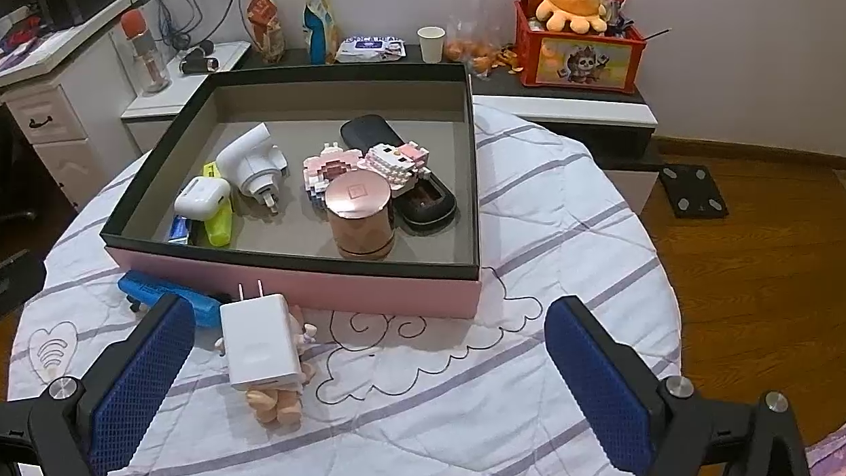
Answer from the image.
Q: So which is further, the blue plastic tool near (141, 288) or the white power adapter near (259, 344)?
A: the blue plastic tool
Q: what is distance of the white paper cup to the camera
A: 108.2 centimeters
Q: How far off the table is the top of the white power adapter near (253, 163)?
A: 5.8 centimeters
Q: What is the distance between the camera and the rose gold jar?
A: 28.1 centimeters
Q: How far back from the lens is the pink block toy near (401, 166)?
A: 31.1 centimeters
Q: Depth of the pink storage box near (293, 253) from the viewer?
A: 31.9 centimeters
